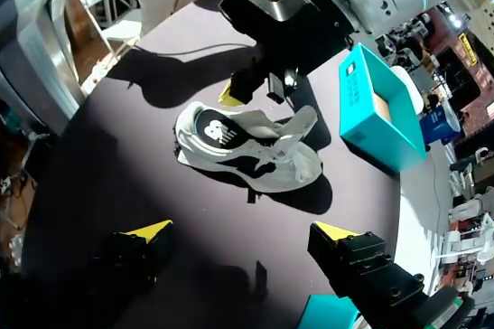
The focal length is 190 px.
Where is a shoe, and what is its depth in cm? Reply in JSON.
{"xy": [253, 147], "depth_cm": 28.0}
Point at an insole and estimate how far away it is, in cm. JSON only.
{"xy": [215, 127], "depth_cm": 29.6}
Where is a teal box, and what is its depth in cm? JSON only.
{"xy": [394, 141], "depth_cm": 39.9}
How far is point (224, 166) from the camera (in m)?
0.33
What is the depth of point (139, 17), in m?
0.94
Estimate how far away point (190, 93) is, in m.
0.41
